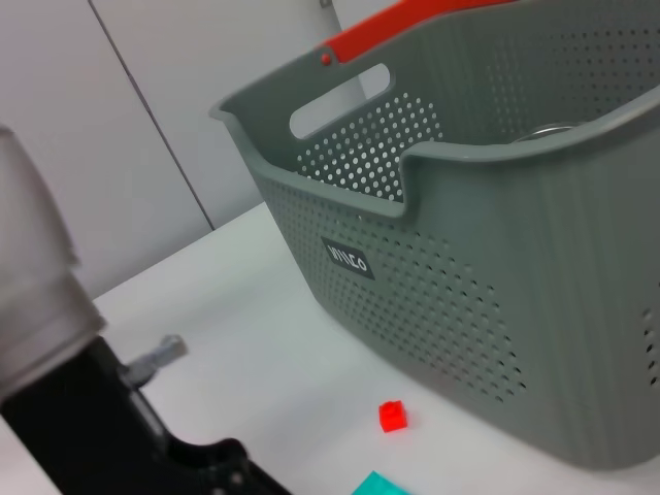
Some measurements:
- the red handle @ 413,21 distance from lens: 557 millimeters
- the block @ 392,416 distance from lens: 397 millimeters
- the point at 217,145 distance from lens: 804 millimeters
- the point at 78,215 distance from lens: 753 millimeters
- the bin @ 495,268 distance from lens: 267 millimeters
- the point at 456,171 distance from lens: 243 millimeters
